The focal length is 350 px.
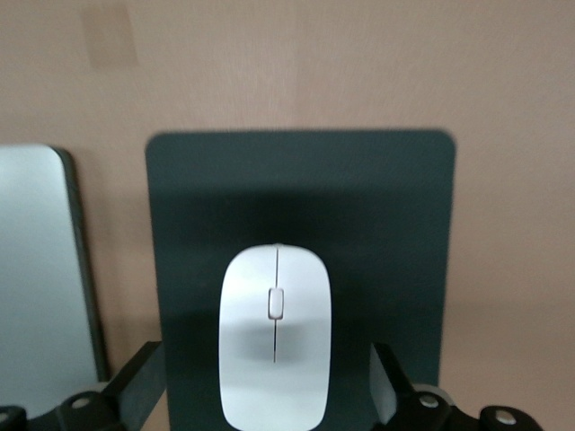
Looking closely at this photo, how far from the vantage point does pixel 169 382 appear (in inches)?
8.07

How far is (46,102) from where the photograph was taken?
173 millimetres

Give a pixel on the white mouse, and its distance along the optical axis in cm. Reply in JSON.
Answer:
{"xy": [276, 337], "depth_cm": 19.3}

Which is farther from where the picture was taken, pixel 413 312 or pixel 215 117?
pixel 413 312

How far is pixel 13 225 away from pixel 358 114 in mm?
186

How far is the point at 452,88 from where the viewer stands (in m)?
0.178

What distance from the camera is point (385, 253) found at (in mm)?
193

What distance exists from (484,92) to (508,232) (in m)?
0.078

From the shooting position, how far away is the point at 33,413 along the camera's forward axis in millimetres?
196

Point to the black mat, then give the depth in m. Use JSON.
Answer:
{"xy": [378, 224], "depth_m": 0.190}

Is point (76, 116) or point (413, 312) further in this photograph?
point (413, 312)

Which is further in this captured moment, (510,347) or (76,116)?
(510,347)

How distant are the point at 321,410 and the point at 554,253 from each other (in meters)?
0.164

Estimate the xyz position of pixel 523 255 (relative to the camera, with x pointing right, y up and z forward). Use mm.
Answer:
(133, -21, 196)

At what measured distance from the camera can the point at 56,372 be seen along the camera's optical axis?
7.57 inches

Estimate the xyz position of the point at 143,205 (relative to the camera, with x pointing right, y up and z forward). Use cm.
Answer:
(-7.8, 0.8, 18.4)

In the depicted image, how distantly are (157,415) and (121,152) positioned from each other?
0.513ft

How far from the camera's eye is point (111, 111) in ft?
0.573

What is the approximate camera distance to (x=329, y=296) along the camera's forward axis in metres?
0.193
